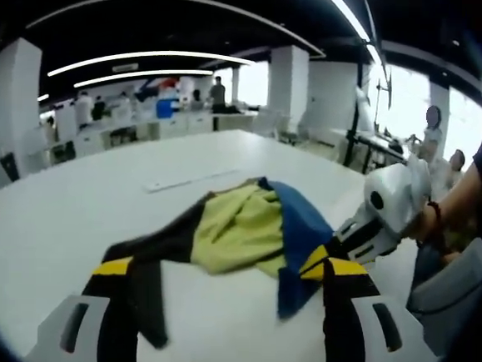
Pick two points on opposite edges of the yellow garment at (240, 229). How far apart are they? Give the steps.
Physical size ≈ 14.8 cm
Opposite edges: (197, 227), (282, 231)
Size in the image = √((282 - 197)² + (231 - 227)²) = 85 px
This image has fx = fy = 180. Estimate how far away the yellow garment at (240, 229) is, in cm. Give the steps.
Depth = focal length × physical size / size in the image = 180 × 14.8 / 85 = 31.3 cm
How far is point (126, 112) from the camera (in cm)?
184.5
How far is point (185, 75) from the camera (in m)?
5.404
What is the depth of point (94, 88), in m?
4.074
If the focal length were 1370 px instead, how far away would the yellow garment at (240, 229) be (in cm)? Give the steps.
Depth = focal length × physical size / size in the image = 1370 × 14.8 / 85 = 238.5 cm
